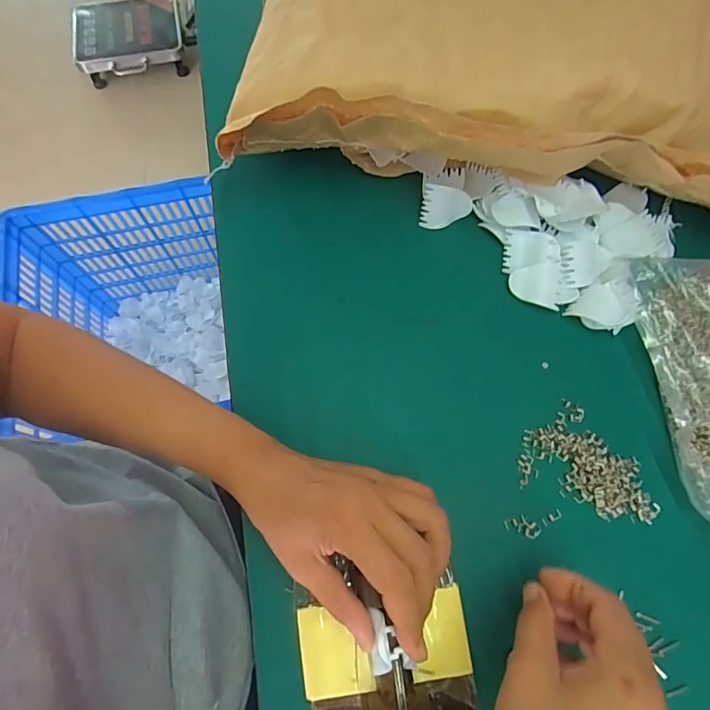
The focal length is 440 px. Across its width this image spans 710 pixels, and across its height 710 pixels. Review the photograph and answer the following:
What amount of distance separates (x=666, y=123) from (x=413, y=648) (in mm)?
443

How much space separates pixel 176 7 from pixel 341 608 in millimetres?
1734

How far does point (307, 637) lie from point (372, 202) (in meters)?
0.35

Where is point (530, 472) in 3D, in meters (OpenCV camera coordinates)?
(0.133, 0.089, 0.335)

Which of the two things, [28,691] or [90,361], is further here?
[90,361]

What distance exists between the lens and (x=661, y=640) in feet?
0.98

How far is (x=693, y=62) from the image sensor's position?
349 mm

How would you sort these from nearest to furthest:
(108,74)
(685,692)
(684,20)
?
(685,692) → (684,20) → (108,74)

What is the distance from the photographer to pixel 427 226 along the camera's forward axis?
0.41 m

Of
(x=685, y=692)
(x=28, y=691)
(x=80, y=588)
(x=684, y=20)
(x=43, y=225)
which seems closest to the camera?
(x=28, y=691)

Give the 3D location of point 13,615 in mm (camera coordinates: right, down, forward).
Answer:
(-146, 111, 189)

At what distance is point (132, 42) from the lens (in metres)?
1.31

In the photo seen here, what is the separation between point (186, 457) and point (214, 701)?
0.22 m

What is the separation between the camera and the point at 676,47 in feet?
1.12

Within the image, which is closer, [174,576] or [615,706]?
[615,706]

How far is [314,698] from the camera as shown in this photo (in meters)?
0.28

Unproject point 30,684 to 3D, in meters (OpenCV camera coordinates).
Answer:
(-0.139, 0.141, 0.189)

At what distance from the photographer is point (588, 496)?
0.33 meters

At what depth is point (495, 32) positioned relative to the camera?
1.204 feet

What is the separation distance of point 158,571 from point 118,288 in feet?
2.89

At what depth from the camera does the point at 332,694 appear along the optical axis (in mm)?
277

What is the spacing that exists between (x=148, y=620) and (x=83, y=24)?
1.69m

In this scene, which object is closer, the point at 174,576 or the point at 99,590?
the point at 99,590
